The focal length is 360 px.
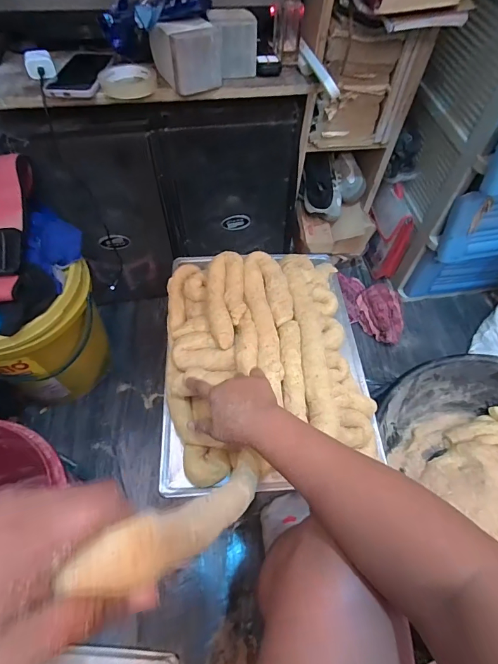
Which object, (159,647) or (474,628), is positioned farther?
(159,647)

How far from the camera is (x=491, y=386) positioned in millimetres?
831

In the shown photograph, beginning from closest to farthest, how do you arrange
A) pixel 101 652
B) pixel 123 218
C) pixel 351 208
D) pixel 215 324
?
1. pixel 215 324
2. pixel 101 652
3. pixel 123 218
4. pixel 351 208

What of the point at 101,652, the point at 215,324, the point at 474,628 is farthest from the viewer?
the point at 101,652

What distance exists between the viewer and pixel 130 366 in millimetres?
933

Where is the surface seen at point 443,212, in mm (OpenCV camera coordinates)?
(450, -276, 833)

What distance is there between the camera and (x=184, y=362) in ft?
1.848

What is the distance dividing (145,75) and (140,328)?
0.601m

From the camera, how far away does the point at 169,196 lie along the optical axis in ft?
2.580

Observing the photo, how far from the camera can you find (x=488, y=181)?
0.693 meters

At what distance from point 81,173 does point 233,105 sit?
12.83 inches

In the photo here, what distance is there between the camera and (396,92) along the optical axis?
29.36 inches

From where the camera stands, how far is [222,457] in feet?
1.664

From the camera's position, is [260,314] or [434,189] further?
[434,189]

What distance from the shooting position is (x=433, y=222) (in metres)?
0.878

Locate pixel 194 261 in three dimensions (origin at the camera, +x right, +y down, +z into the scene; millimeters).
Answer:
(-112, -144, 736)

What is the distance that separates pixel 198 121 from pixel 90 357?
57.1 cm

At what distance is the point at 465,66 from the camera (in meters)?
0.700

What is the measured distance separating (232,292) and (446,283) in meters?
0.693

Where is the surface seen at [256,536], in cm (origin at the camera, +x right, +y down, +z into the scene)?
(1.6, 42.6, 74.9)

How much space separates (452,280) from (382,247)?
0.207m

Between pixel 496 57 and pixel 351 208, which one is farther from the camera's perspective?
pixel 351 208

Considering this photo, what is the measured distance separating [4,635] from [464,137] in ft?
3.114
